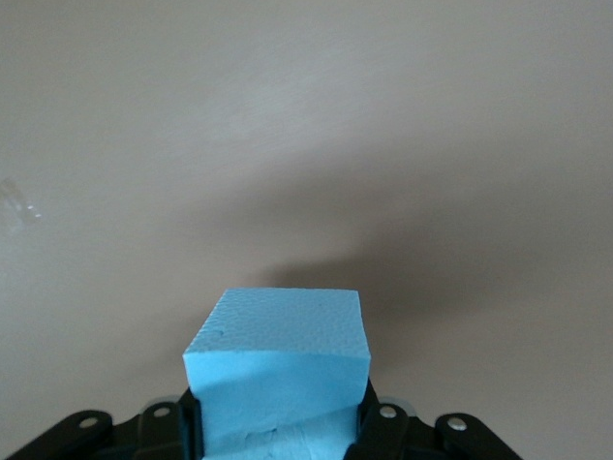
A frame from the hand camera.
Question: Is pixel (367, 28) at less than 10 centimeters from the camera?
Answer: no

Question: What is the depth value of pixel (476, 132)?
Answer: 21.2 centimeters

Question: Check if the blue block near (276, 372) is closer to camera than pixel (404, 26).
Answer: yes

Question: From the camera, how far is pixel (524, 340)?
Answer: 24.2 centimeters

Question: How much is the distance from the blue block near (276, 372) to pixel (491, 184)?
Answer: 16.9 centimeters

